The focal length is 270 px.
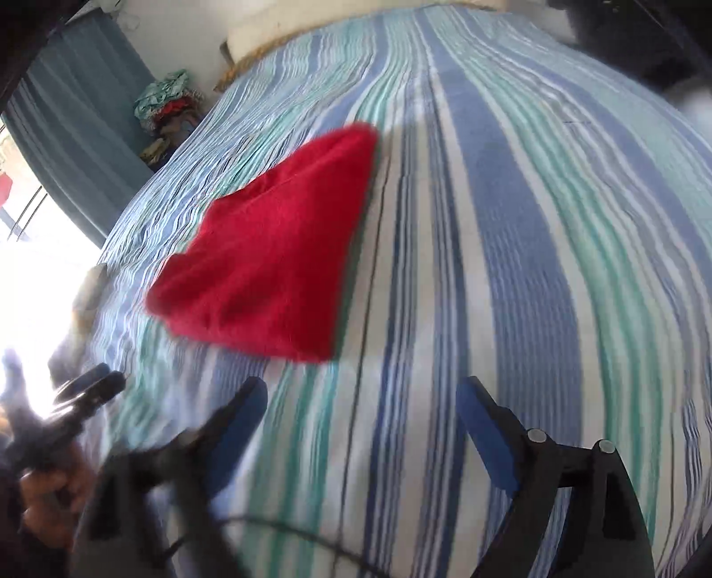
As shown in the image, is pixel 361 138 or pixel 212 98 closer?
pixel 361 138

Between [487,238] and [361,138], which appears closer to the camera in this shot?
[487,238]

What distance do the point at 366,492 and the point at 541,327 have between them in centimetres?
13.3

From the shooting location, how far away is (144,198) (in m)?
0.710

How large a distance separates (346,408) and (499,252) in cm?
13.7

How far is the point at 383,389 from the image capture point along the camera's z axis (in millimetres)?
148

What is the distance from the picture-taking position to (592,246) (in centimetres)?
13.9

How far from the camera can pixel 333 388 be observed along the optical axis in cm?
15.8

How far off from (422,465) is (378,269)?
12.7 centimetres

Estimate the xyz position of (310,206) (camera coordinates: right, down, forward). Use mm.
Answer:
(-38, -76, 206)

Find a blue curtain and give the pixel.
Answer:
(71, 133)

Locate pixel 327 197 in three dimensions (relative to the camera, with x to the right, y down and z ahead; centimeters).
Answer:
(-2.6, -8.7, 21.3)

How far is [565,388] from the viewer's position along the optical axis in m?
0.112

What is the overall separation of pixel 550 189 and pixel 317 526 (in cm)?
28.6

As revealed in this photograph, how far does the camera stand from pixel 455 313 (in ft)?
0.510

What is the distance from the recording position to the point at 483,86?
28.8 centimetres

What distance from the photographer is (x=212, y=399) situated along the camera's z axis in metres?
0.179

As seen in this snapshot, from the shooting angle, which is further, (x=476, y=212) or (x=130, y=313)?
(x=130, y=313)
